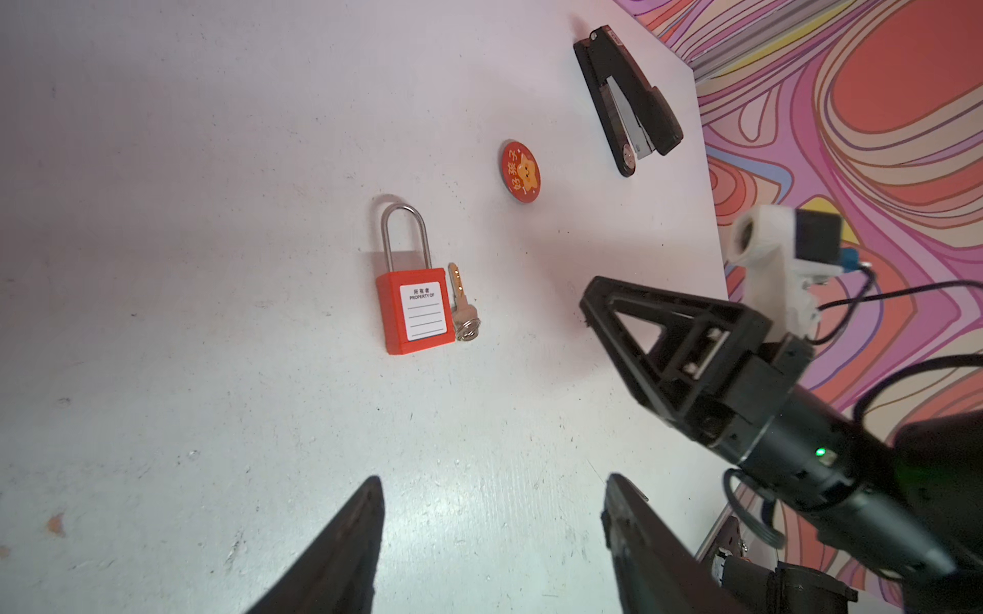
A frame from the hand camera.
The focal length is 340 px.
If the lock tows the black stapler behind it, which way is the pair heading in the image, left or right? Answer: Left.
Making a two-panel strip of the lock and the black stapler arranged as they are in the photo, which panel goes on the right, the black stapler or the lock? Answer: The black stapler.
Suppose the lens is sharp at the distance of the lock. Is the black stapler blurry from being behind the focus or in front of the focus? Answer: Behind the focus.
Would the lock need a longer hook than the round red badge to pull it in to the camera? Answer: No.
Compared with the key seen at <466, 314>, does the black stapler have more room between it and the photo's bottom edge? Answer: Yes.
